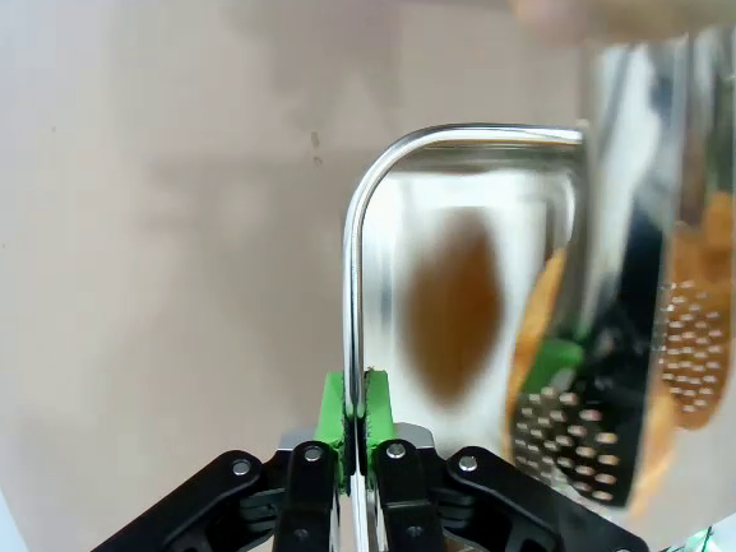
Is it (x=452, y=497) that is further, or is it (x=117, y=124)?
(x=117, y=124)

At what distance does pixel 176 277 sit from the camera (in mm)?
290

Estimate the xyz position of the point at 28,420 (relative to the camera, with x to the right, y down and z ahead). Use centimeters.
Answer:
(-26.9, 11.3, 28.4)

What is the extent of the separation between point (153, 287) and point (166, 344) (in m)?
0.040

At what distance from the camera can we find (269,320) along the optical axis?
300 millimetres

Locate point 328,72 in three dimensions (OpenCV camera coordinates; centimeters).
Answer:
(-2.6, -13.6, 28.7)

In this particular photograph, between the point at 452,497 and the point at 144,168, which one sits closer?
the point at 452,497

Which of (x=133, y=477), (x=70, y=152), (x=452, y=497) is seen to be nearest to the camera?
(x=452, y=497)

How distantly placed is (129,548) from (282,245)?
23.5cm

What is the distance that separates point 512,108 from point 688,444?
0.358 metres

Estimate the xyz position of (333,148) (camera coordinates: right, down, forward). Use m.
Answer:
(-0.022, -0.083, 0.292)

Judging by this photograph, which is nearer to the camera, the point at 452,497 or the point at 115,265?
the point at 452,497

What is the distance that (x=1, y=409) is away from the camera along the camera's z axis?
280 mm

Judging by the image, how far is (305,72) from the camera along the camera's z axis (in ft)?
0.936

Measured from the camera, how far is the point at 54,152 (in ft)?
0.880

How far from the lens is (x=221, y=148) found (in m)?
0.284

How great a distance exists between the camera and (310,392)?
30.8 cm

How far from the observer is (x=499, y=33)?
0.974 ft

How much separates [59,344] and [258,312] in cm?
15.5

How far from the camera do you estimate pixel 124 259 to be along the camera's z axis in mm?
284

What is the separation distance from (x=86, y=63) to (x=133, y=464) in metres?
0.298

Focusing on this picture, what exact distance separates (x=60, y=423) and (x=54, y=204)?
0.165 m

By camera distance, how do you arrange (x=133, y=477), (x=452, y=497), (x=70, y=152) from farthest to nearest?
1. (x=133, y=477)
2. (x=70, y=152)
3. (x=452, y=497)
